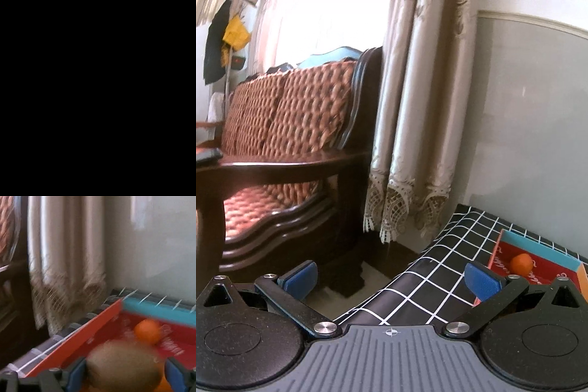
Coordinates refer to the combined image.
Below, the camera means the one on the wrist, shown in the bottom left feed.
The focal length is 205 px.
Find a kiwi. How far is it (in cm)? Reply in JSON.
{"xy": [125, 372], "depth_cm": 12.0}
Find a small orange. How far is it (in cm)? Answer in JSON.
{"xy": [147, 331], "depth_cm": 28.8}
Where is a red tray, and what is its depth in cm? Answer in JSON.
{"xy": [194, 346], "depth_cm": 29.5}
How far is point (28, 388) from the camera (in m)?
0.080
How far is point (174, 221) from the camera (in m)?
0.447
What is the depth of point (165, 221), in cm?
45.7
